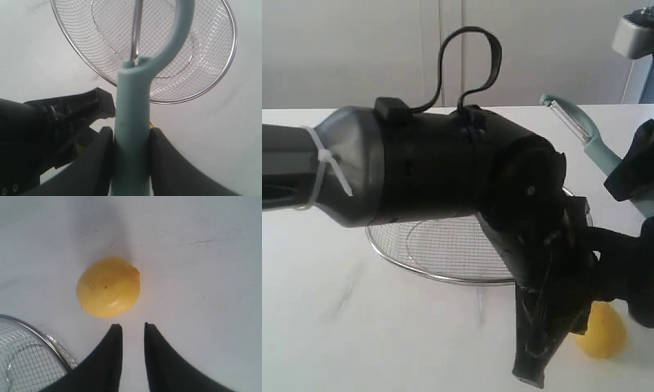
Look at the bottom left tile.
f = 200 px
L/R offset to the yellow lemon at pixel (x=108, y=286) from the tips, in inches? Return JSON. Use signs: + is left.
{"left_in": 0.8}
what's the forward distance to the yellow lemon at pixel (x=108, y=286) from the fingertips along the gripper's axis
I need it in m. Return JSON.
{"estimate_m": 0.053}
